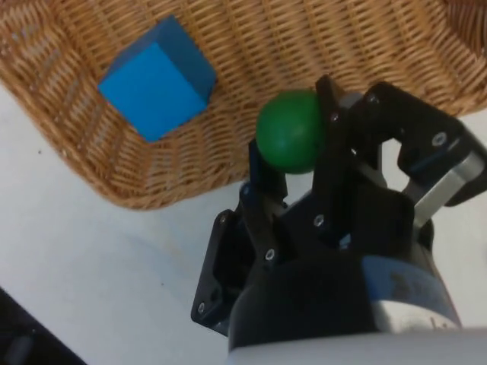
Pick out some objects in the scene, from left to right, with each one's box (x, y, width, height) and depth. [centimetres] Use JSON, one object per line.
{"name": "brown wicker basket", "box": [0, 0, 487, 208], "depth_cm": 31.6}
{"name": "blue cube", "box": [99, 16, 117, 125], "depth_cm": 28.1}

